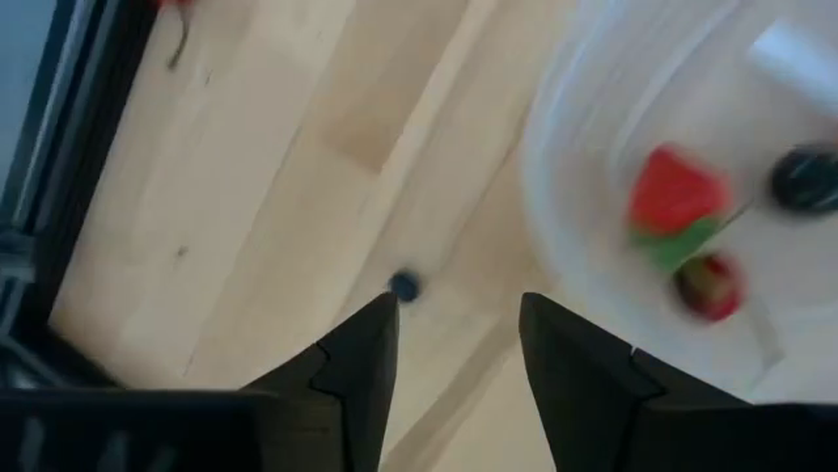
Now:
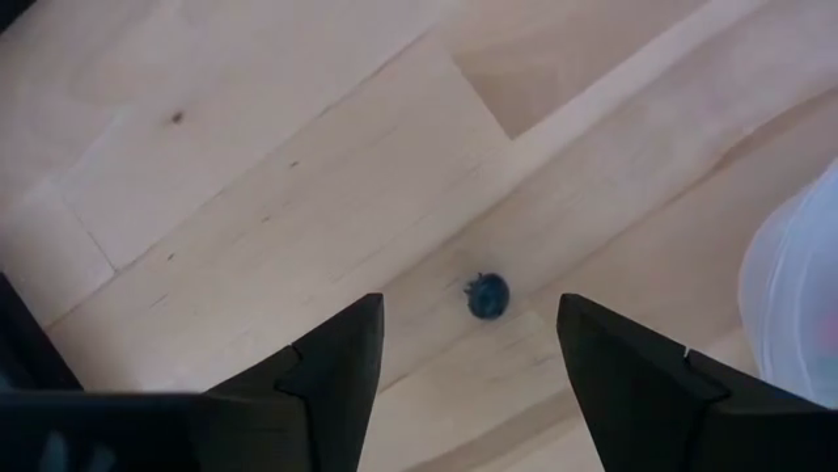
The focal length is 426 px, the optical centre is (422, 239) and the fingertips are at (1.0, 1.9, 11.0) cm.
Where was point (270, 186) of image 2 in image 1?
[251, 268]
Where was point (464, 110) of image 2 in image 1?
[341, 170]
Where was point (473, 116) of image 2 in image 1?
[348, 171]
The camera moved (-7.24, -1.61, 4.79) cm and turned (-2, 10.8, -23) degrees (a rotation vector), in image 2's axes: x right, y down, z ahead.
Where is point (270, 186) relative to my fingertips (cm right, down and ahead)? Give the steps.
Same point in image 1: (251, 268)
Lens distortion: small
With the camera's turn undone = (251, 268) rotated by (2, -10.8, 23) degrees = (156, 162)
Parallax in x = 156 - 270 = -114 px
Pixels from centre = 156 - 422 = -266 px
Depth = (focal length × move right - pixels from centre × move ahead) / parallax = (426 × (-7.24) - (-266) × 4.79) / (-114) = (-3084.24 - (-1274.14)) / (-114) = -1810.1 / (-114) = 15.9 cm
Right of the camera = (x - centre x) × depth / focal length = (270 - 422) × 15.9 / 426 = -5.7 cm
Down from the camera = (y - centre y) × depth / focal length = (186 - 239) × 15.9 / 426 = -2.0 cm
From the fingertips = (right, down, depth) - fingertips = (-5.7, -2.0, 15.9) - (1.0, 1.9, 11.0) = (-6.7, -3.9, 4.9) cm
Between the fingers? no
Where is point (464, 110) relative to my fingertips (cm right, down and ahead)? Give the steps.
Same point in image 1: (341, 170)
Lens distortion: small
With the camera's turn undone = (341, 170) rotated by (2, -10.8, 23) degrees = (294, 107)
Parallax in x = 294 - 464 = -170 px
Pixels from centre = 294 - 422 = -128 px
Depth = (focal length × move right - pixels from centre × move ahead) / parallax = (426 × (-7.24) - (-128) × 4.79) / (-170) = (-3084.24 - (-613.12)) / (-170) = -2471.12 / (-170) = 14.5 cm
Right of the camera = (x - centre x) × depth / focal length = (464 - 422) × 14.5 / 426 = 1.4 cm
Down from the camera = (y - centre y) × depth / focal length = (110 - 239) × 14.5 / 426 = -4.4 cm
From the fingertips = (right, down, depth) - fingertips = (1.4, -4.4, 14.5) - (1.0, 1.9, 11.0) = (0.4, -6.3, 3.5) cm
Between the fingers? no
